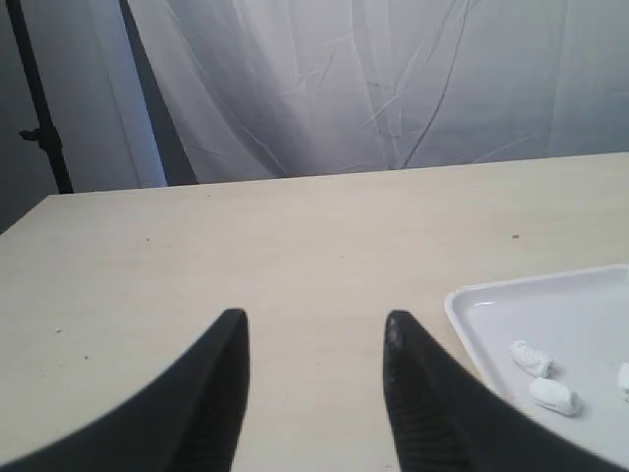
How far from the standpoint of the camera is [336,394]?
0.339m

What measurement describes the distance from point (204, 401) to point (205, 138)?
81.0 cm

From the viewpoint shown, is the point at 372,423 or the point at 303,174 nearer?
the point at 372,423

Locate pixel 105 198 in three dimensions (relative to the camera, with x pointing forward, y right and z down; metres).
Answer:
(0.679, -0.289, -0.022)

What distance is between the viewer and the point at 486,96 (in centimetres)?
76.5

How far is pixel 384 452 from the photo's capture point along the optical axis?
297mm

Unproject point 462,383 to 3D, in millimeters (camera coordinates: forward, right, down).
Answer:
(84, 26, 29)

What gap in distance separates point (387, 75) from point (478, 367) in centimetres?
52.1

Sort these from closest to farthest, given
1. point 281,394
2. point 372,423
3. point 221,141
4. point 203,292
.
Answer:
point 372,423 → point 281,394 → point 203,292 → point 221,141

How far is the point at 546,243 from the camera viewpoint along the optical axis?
490 millimetres

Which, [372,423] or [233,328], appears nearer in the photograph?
[233,328]

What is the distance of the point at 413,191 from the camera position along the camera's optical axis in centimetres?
62.6

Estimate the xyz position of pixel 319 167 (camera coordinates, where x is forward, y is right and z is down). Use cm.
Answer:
(84.5, 1.2, -8.1)

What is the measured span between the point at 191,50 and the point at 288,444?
643 mm

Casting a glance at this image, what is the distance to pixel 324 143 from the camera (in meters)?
0.819

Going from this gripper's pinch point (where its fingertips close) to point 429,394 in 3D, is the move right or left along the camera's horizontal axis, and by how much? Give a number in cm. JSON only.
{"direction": "right", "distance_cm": 1.8}

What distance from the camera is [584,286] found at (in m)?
0.417

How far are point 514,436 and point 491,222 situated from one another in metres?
0.497

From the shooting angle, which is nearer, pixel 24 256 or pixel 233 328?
pixel 233 328

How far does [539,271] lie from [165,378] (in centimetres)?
43.4

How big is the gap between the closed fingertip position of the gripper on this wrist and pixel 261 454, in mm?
220

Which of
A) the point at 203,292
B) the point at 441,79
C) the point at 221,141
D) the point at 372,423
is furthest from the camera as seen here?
the point at 221,141

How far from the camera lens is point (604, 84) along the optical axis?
0.752 metres

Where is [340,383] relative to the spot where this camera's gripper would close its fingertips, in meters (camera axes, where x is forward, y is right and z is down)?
(0.229, 0.018, 0.090)

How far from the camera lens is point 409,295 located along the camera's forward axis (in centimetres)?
43.2

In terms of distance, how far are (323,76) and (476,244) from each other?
1.278ft

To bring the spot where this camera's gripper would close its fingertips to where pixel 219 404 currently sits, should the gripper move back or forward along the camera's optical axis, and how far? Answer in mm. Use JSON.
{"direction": "back", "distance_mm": 31}
